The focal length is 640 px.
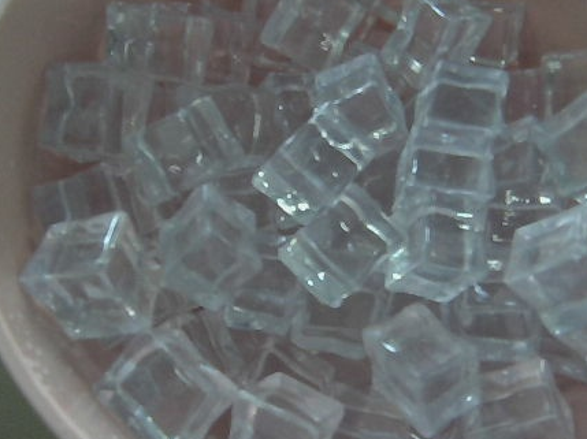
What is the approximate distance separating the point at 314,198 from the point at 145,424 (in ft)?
0.25

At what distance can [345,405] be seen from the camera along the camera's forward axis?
17.4cm

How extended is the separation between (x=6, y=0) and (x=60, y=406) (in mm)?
98

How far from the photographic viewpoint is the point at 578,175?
0.618ft

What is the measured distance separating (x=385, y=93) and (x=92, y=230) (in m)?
0.09

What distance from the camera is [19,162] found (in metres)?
0.16

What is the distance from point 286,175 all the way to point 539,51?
10.2 centimetres

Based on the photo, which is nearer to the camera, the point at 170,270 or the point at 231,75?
the point at 170,270

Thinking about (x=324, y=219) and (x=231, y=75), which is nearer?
(x=324, y=219)

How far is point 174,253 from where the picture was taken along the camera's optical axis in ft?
0.55

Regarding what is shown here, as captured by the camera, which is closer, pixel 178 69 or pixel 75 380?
pixel 75 380

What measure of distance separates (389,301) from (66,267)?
88 millimetres

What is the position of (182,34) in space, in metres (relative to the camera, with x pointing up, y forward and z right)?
(0.056, 0.192, -0.033)

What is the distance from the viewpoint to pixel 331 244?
178 millimetres

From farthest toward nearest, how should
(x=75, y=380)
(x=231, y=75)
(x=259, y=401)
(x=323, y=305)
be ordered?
(x=231, y=75)
(x=323, y=305)
(x=259, y=401)
(x=75, y=380)

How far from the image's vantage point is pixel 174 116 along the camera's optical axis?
0.18 m

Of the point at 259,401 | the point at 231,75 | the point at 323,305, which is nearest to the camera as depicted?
the point at 259,401

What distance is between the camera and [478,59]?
0.679 ft

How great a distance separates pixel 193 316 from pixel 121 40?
8.4 cm

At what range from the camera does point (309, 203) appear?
0.596ft

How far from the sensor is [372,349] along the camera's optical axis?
6.78 inches

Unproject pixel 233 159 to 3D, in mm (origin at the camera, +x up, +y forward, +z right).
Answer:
(17, 185, -17)

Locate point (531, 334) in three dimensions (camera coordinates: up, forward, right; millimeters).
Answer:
(-32, 177, 66)
